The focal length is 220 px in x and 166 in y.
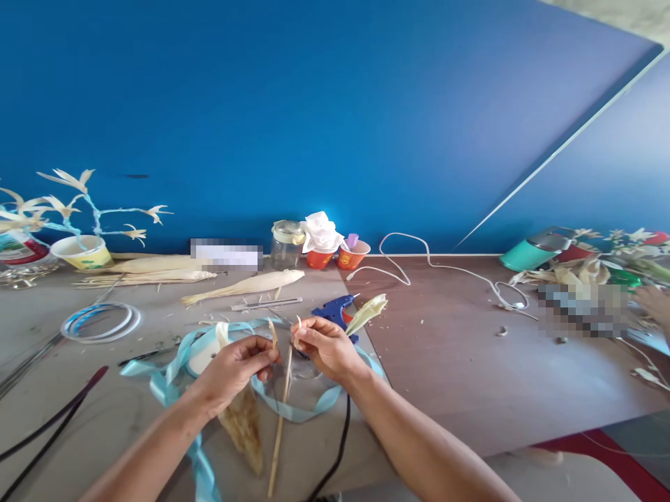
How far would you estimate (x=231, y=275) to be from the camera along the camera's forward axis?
1.597 feet

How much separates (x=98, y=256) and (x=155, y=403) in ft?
1.19

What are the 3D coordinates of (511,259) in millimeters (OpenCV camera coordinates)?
(531, 37, 745)

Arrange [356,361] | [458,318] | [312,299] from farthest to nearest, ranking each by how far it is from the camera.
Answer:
[458,318] > [312,299] > [356,361]

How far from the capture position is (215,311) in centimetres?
39.8

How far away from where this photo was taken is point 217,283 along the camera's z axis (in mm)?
455

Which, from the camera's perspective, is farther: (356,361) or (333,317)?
(333,317)

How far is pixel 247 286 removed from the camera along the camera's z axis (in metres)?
0.44

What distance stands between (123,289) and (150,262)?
8.3cm

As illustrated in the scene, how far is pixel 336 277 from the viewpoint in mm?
549

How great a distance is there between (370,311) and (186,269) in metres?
0.41

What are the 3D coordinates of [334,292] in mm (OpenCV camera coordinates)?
(-4, 126, 502)

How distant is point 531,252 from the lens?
27.73 inches

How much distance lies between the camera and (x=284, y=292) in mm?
473

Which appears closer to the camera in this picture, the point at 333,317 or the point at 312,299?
the point at 333,317

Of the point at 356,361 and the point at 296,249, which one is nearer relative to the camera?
the point at 356,361

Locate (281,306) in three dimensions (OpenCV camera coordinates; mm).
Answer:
(-109, 150, 439)

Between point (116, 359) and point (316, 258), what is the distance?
41.0 centimetres

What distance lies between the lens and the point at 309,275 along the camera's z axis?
21.27 inches

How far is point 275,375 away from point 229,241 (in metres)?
0.37

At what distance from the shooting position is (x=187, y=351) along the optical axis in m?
0.31

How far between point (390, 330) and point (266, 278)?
286 millimetres

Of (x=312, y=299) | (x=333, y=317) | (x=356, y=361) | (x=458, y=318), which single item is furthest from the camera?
(x=458, y=318)
